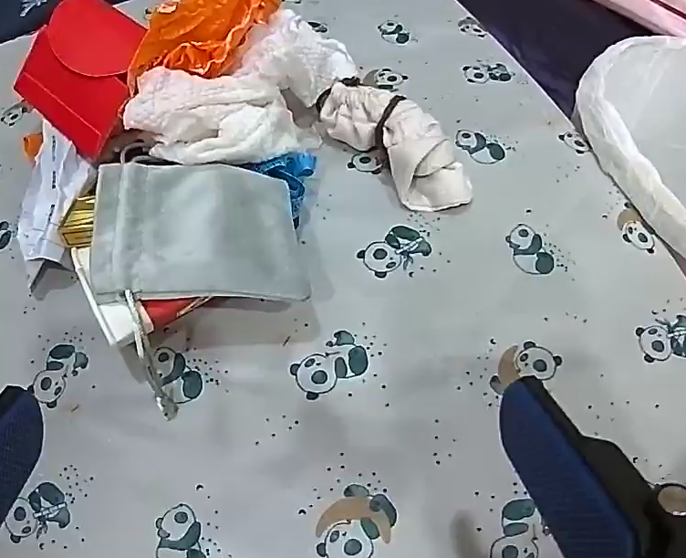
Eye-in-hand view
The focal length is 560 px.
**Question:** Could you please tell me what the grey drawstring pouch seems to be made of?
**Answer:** Soft fabric

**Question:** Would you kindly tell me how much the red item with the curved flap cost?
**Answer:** Can't tell from the photo

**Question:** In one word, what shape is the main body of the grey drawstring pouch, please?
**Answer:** Rectangular

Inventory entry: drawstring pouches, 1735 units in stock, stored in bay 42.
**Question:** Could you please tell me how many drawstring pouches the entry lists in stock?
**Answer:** The entry lists 1735 units in stock.

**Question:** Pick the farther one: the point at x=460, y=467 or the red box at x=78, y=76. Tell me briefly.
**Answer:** The red box at x=78, y=76 is deeper.

